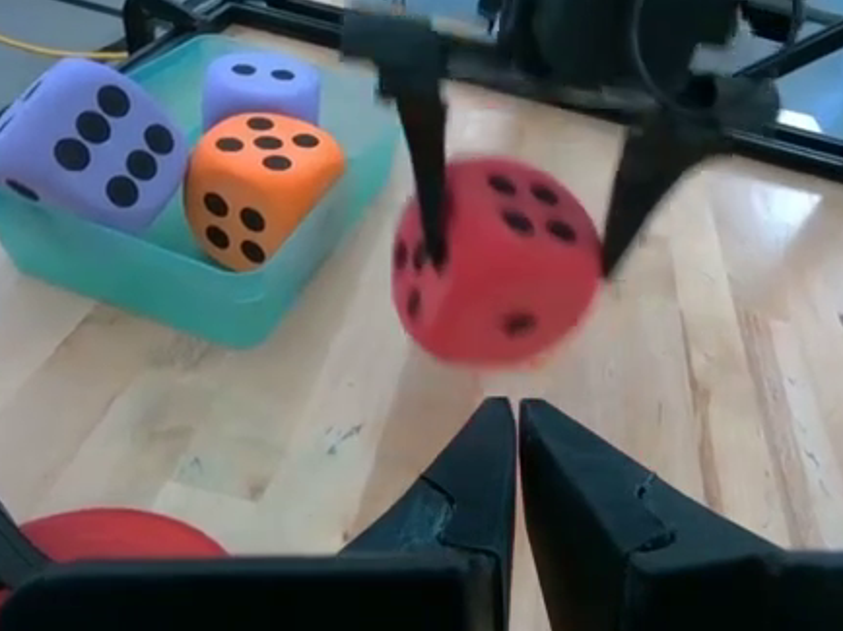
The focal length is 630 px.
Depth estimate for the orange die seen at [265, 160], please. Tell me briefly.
36.7 centimeters, roughly.

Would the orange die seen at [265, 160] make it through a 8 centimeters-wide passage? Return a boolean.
False

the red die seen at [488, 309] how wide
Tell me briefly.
roughly 9.9 centimeters

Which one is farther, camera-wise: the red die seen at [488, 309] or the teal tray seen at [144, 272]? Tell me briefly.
Looks like the teal tray.

